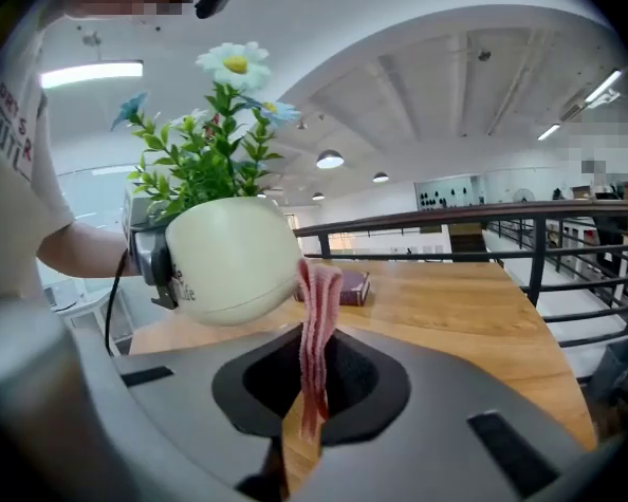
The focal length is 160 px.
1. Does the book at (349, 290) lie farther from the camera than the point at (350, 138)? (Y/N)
N.
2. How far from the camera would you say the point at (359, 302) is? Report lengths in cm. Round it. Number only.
41
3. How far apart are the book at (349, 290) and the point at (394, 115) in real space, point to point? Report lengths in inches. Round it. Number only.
184
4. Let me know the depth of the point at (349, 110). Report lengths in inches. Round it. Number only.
111
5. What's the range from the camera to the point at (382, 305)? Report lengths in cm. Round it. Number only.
40
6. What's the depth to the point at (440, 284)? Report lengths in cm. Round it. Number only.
42
